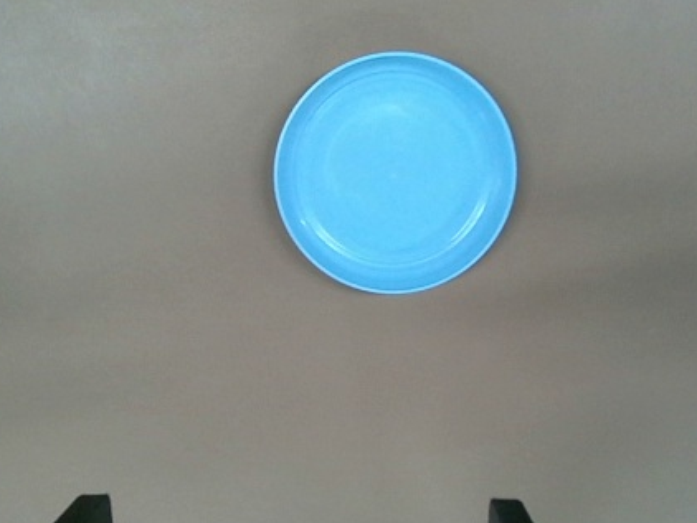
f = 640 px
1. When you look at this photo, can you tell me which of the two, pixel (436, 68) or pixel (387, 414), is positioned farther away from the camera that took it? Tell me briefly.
Pixel (387, 414) sits farther back.
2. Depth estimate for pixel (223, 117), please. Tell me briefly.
0.535 meters, roughly.
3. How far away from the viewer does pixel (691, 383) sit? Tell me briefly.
About 0.582 meters.
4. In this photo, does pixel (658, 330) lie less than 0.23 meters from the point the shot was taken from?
Nope
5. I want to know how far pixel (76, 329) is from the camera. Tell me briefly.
It's 0.589 meters away.
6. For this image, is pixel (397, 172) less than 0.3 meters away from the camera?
Nope
